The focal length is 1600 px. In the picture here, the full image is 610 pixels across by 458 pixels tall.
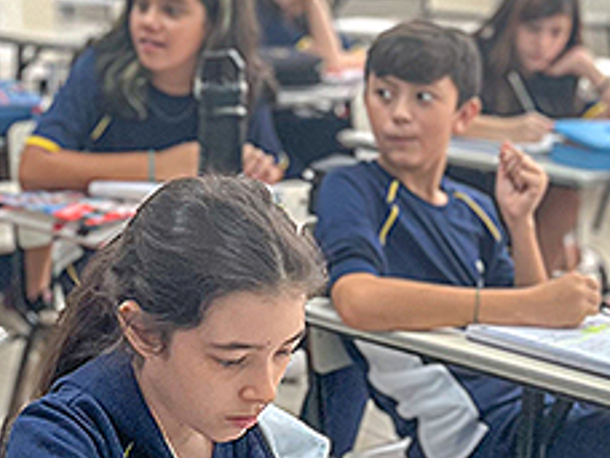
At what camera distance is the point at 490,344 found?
2236 millimetres

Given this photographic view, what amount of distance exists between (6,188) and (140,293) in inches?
76.7

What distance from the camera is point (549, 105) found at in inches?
167

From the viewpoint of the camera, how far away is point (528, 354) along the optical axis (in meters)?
2.21

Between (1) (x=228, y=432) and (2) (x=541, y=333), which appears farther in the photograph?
(2) (x=541, y=333)

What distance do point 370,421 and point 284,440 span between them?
2.28m

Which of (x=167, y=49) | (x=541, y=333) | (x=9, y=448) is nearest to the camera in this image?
(x=9, y=448)

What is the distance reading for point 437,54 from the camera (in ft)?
8.24

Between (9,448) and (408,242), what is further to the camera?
(408,242)

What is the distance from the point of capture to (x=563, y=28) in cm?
413

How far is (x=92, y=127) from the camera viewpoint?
338 cm

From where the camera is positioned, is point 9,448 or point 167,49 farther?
point 167,49

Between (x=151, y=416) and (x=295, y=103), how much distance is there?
111 inches

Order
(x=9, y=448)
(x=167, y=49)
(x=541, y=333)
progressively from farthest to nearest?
1. (x=167, y=49)
2. (x=541, y=333)
3. (x=9, y=448)

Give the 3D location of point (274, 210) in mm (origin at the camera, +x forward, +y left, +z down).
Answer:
(1476, 28, -17)

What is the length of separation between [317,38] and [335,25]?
781mm

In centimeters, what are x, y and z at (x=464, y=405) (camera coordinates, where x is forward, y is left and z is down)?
(236, -23, 26)

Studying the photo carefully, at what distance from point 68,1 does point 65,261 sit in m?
3.39

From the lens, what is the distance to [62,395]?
1.41 m

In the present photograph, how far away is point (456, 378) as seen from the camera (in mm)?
2437

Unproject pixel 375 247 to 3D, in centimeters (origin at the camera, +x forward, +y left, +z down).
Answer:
(237, -10, 3)

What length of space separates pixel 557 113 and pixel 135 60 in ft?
4.43

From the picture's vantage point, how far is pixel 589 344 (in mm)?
2227
